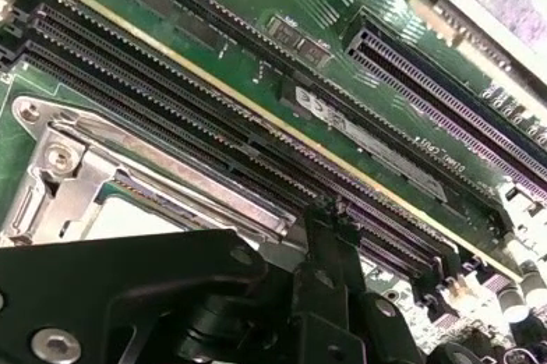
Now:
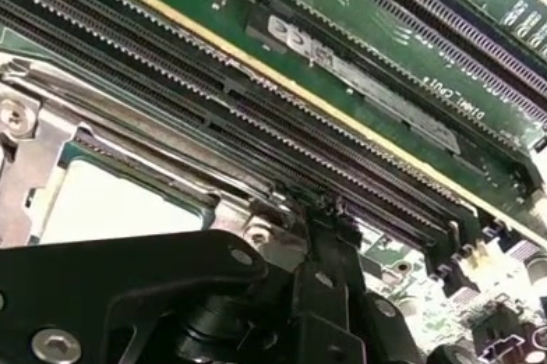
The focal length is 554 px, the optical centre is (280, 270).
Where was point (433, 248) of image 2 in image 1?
[419, 280]
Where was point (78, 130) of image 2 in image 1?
[116, 171]
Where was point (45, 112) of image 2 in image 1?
[89, 155]
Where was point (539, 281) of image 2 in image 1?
[509, 309]
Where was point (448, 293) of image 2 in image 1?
[432, 318]
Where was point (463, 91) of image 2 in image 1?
[448, 148]
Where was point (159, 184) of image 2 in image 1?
[183, 220]
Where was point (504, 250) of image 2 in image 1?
[481, 282]
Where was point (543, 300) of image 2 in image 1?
[512, 326]
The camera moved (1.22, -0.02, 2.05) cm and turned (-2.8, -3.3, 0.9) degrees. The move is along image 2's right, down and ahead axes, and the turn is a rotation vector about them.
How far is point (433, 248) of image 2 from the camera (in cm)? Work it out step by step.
Same point in image 1: (419, 280)
Lens distortion: small
Corrected for the turn = (419, 280) rotated by (2.8, 3.3, -0.9) degrees = (453, 250)
Shift in x = 453 − 433 = 20 px
Pixels from centre = 453 − 280 = 173 px
Depth = (focal length × move right − pixels from centre × move ahead) ÷ shift = (554 × 1.22 − 173 × 2.05) ÷ 20 = (675.88 − 354.65) ÷ 20 = 321.23 ÷ 20 = 16.1 cm
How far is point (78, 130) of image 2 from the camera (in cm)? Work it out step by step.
Same point in image 1: (116, 171)
Lens distortion: small
Corrected for the turn = (116, 171) rotated by (2.8, 3.3, -0.9) degrees = (147, 147)
Shift in x = 147 − 78 = 69 px
Pixels from centre = 147 − 280 = -133 px
Depth = (focal length × move right − pixels from centre × move ahead) ÷ shift = (554 × 1.22 − (-133) × 2.05) ÷ 69 = (675.88 − (-272.65)) ÷ 69 = 948.53 ÷ 69 = 13.7 cm
